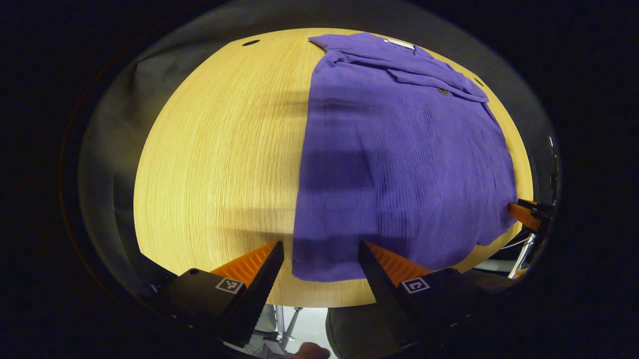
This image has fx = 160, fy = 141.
For the surface at (x=362, y=91) versus the surface at (x=453, y=193), closer to the camera is the surface at (x=453, y=193).
When the surface at (x=308, y=169) and the surface at (x=367, y=270) are compared by distance to the camera, the closer is the surface at (x=367, y=270).
The surface at (x=392, y=157) has a depth from the camera of 0.151m.
Seen from the camera, the surface at (x=350, y=139) lies at a depth of 0.158m.
